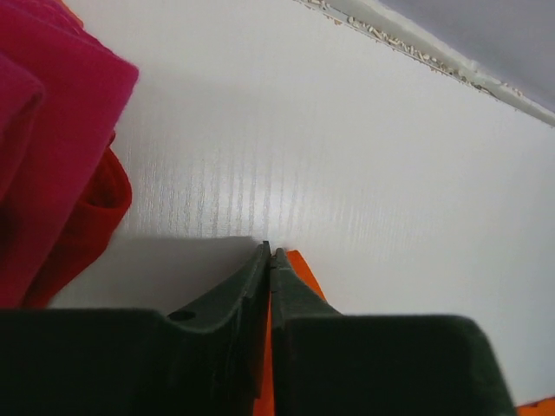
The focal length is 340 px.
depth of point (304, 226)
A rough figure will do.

6 inches.

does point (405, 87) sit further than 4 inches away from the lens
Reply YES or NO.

YES.

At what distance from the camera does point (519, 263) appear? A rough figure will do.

11 inches.

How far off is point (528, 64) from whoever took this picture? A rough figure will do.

9 inches.

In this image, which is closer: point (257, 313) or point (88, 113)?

Point (88, 113).

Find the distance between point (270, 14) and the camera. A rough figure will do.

6 inches.

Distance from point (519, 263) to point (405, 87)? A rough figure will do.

8 inches.

